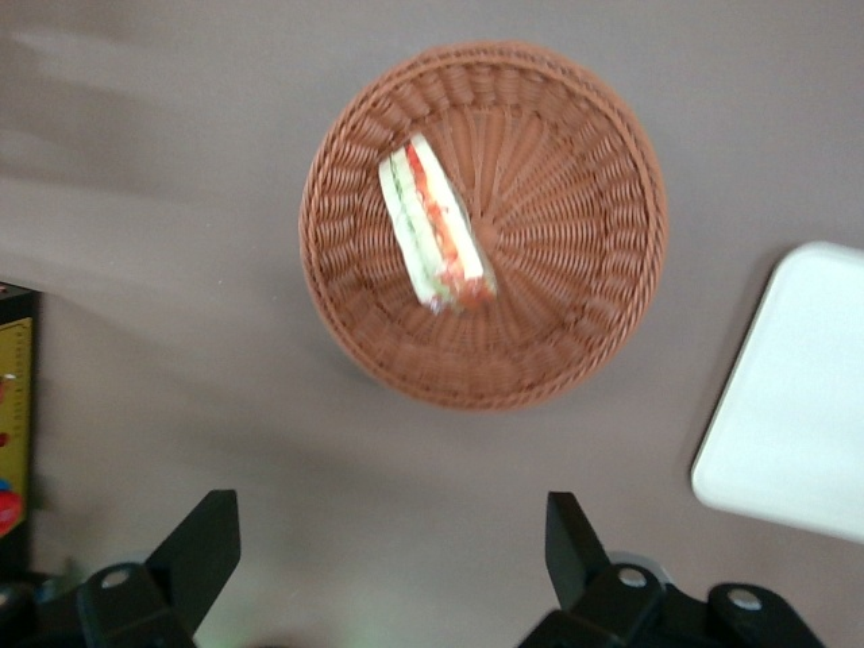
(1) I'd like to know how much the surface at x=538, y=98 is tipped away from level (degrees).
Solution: ~62°
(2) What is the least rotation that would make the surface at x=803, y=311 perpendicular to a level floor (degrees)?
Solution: ~89°
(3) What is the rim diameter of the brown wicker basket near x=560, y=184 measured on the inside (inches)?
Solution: ~10.7 in
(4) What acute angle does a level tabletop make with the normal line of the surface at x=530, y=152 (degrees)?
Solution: ~83°
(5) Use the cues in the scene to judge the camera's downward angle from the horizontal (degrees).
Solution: ~75°
